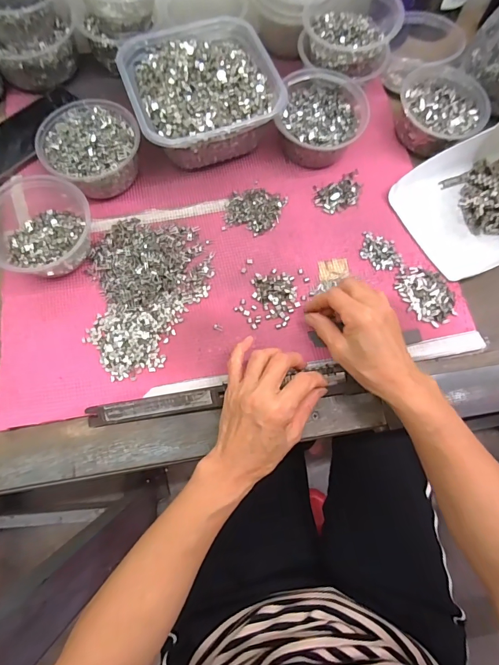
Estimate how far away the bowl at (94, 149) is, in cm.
45.6
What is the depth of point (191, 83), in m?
0.442
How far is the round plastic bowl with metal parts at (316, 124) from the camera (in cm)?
47.5
